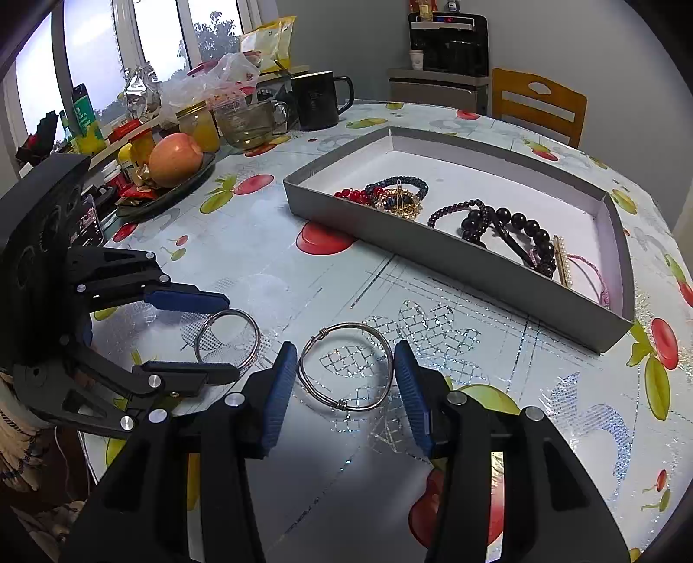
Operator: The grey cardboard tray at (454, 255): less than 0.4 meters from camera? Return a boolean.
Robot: True
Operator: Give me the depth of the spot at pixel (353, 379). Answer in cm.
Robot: 13.5
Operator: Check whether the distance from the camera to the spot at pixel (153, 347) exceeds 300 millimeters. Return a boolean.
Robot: False
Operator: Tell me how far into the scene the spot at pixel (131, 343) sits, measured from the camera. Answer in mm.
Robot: 165
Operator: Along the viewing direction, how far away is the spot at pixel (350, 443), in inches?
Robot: 4.4
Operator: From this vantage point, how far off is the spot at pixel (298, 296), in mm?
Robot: 178
